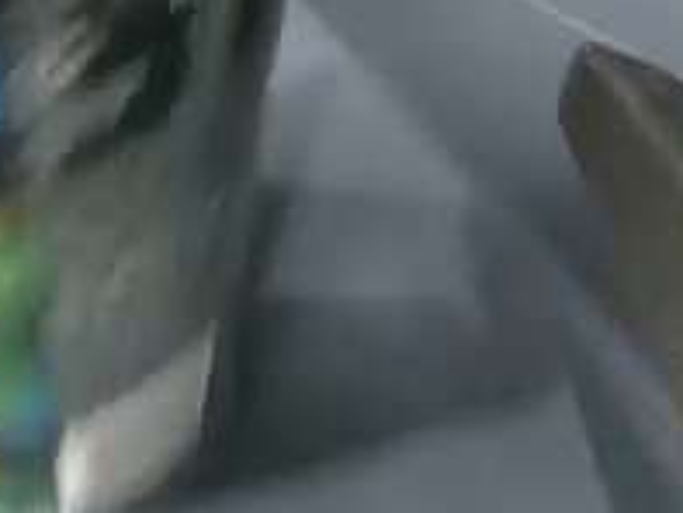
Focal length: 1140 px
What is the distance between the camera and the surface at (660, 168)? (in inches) about 4.5 in
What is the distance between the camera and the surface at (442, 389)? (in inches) about 8.3 in
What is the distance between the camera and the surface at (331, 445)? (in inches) about 7.9 in
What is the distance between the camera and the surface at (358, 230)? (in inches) about 8.9 in
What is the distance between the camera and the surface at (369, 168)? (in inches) about 9.2 in
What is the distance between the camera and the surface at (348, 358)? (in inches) about 8.3 in
